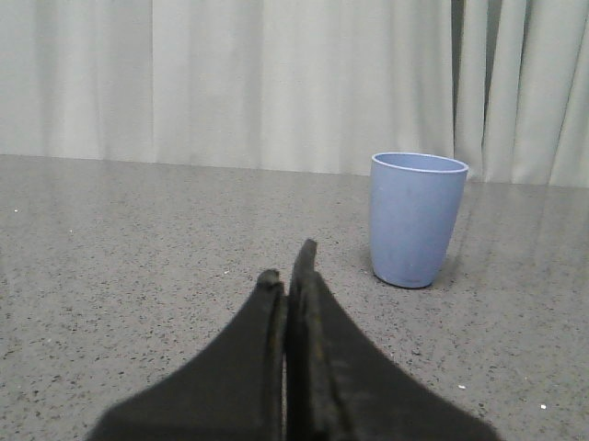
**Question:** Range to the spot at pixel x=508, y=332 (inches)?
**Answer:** 12.9 inches

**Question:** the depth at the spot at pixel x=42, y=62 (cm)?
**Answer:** 72.9 centimeters

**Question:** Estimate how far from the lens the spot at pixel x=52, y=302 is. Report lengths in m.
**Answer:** 0.328 meters

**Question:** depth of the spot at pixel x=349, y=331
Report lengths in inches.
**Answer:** 3.5 inches

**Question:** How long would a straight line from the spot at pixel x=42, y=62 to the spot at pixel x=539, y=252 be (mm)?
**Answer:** 762 millimeters

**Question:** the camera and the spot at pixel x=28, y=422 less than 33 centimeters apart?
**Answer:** Yep

